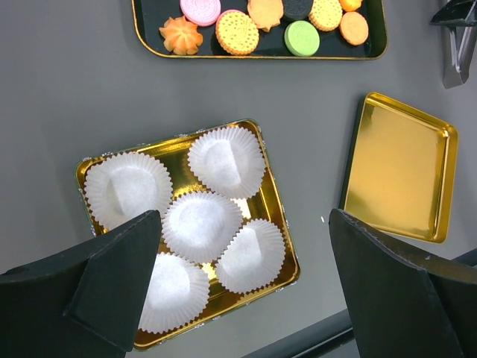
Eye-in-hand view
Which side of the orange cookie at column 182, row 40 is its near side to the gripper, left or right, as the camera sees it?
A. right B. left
A.
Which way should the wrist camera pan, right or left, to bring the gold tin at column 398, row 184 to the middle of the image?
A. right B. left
A.
